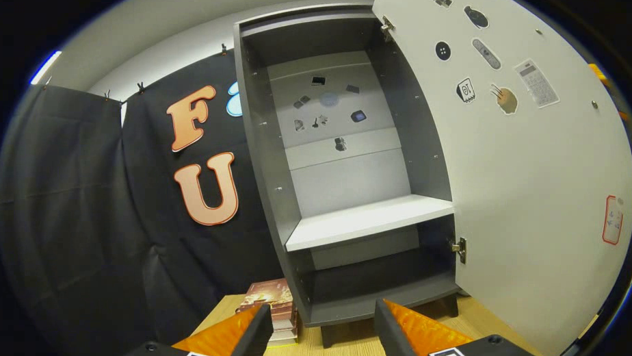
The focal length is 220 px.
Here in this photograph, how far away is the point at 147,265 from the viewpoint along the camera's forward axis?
0.693 meters

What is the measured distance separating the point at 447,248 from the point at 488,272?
16.7 cm

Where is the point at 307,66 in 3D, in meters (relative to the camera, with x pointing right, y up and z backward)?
(-0.032, 0.458, -0.694)

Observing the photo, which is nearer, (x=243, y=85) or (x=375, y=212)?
(x=243, y=85)

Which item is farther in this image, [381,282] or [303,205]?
[303,205]

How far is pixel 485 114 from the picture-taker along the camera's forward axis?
217 mm

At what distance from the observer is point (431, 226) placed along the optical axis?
1.624ft

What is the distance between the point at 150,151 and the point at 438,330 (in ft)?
3.959

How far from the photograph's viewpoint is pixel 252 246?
829 mm

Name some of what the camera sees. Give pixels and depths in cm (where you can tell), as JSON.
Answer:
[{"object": "door", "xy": [524, 184]}, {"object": "cabinet", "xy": [353, 164], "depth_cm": 66.3}]

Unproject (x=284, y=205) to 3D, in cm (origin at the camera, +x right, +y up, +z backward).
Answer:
(-6.9, -6.7, -47.6)

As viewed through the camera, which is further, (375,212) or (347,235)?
(375,212)

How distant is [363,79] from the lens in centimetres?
68.4

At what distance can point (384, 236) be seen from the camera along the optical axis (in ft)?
2.006

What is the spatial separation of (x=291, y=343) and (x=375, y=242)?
415 mm

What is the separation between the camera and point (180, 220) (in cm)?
84.4

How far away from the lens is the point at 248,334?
84mm

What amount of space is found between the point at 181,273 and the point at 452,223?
1.100 metres
